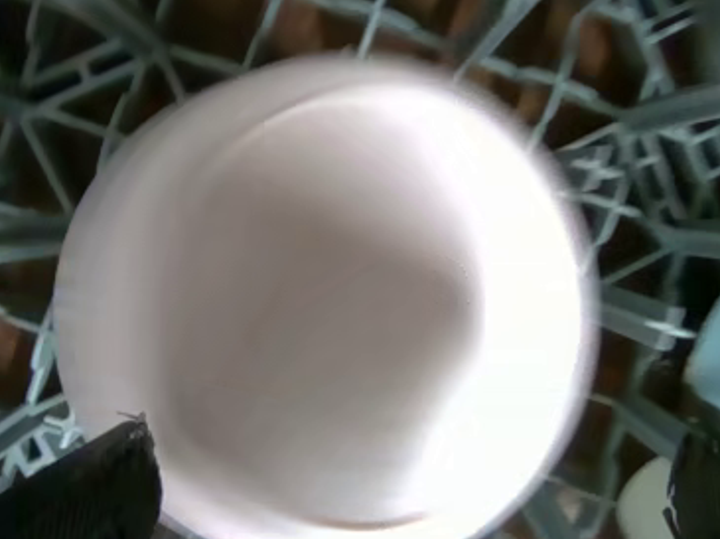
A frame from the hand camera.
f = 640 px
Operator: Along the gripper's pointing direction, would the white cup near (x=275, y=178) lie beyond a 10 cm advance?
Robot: no
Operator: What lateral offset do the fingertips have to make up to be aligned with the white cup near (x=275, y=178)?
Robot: left by 31 mm
